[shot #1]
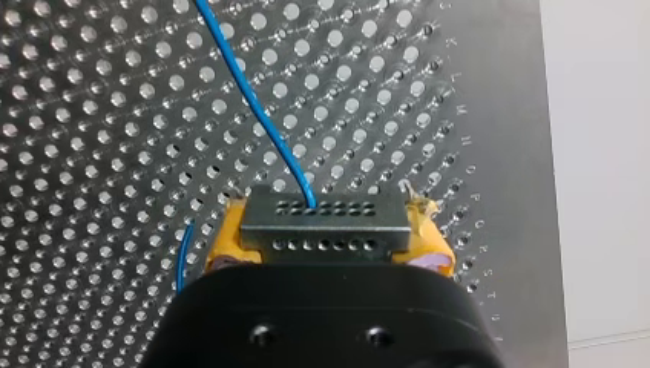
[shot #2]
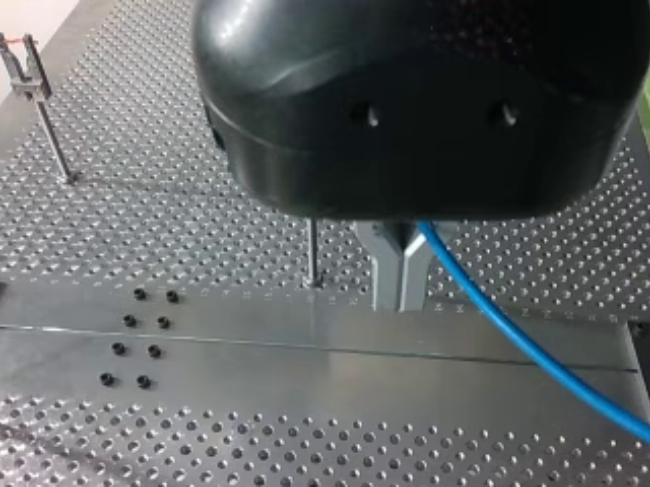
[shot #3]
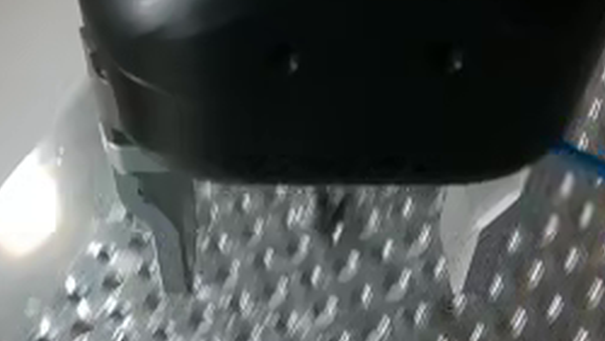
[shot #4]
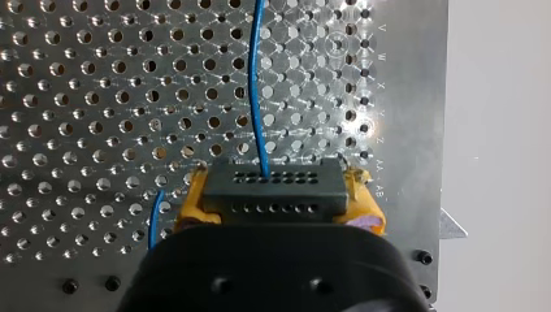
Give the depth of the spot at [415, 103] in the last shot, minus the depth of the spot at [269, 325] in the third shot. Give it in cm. 5.0 cm.
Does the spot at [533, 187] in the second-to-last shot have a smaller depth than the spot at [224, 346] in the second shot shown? Yes.
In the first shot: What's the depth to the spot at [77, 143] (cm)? Roughly 30.7 cm.
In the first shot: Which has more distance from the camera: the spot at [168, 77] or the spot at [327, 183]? The spot at [327, 183].
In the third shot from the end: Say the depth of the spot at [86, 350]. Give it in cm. Roughly 54.0 cm.
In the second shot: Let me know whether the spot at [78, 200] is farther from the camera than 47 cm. Yes.
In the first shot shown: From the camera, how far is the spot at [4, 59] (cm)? Roughly 28.5 cm.
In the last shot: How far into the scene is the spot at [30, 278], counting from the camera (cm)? Roughly 30.2 cm.
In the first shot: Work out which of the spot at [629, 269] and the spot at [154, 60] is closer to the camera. The spot at [154, 60].
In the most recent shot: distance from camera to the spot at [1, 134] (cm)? Roughly 28.1 cm.
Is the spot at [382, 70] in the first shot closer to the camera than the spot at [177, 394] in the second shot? Yes.
